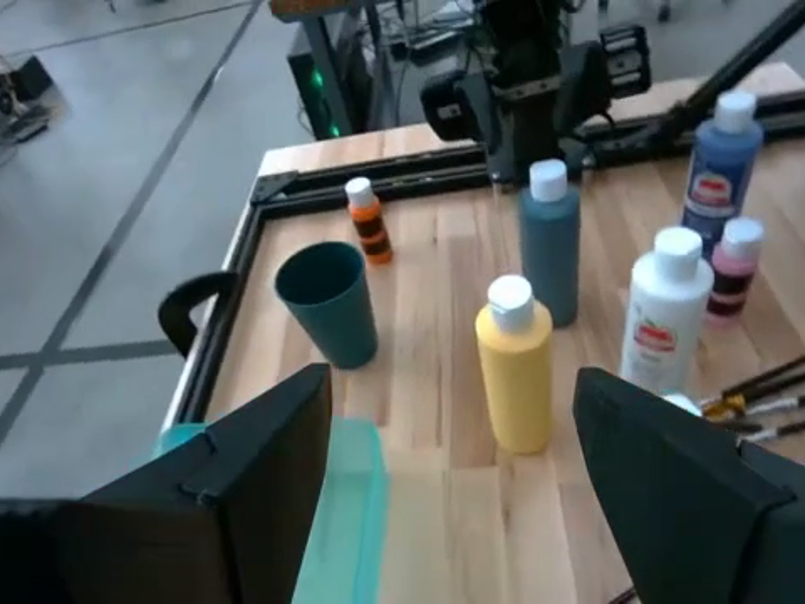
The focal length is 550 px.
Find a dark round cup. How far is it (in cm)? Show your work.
Location: (322, 286)
Edges: (314, 245), (336, 366)
Apparent span = sqrt((336 - 314)**2 + (366 - 245)**2) = 123 px
Physical span ~ 11.6 cm
Depth = focal length * physical span / apparent span = 550 * 11.6 / 123 = 51.9 cm
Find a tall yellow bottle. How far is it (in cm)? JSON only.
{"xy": [515, 317], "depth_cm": 33.3}
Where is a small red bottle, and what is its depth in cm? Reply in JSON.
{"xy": [735, 259], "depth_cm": 42.8}
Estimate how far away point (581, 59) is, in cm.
40.9
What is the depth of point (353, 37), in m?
2.17
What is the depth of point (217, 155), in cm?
273.6
